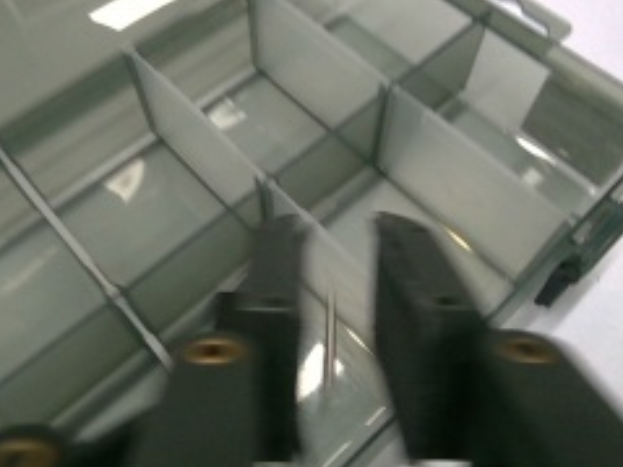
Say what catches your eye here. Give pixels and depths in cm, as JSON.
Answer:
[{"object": "thin screw", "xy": [327, 324], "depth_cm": 17.2}]

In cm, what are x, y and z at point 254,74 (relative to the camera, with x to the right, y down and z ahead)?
(-2.2, -6.1, 21.6)

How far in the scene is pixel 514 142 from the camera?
20.6cm

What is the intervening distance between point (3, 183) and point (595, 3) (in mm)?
245

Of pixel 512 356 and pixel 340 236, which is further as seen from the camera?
pixel 340 236

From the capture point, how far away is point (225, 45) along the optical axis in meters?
0.205

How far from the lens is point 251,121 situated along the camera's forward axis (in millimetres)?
206

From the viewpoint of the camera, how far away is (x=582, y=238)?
14.9 centimetres

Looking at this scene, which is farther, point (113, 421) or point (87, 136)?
point (87, 136)

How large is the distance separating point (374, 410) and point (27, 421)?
9.3 centimetres

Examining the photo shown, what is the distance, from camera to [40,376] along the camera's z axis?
13.1 cm

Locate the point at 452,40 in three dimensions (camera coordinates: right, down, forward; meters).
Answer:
(0.043, -0.059, 0.175)

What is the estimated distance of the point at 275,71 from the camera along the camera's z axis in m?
0.209

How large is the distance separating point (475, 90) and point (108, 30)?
0.481ft

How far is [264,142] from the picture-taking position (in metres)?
0.203

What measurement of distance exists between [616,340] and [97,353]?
150 millimetres

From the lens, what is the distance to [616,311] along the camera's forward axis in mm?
179

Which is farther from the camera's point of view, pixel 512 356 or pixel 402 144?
pixel 402 144
